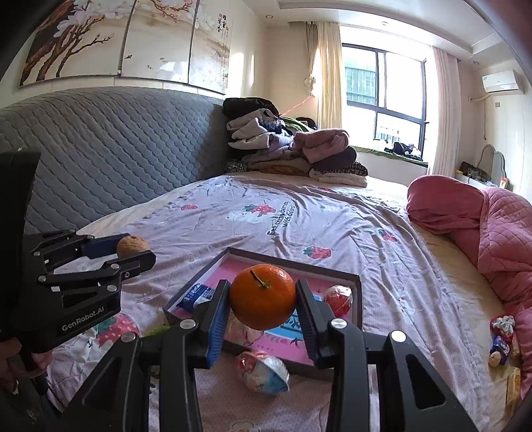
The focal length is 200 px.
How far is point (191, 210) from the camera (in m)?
0.698
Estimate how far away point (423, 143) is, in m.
2.403
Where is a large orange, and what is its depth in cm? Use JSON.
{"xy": [263, 301], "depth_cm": 9.9}
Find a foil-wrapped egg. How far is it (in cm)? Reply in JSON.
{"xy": [263, 372], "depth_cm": 18.6}
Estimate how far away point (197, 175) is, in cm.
116.6
